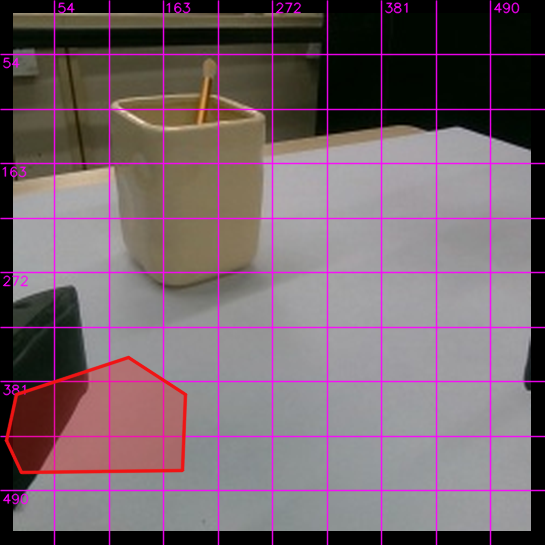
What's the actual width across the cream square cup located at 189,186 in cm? approximately 9.7 centimetres
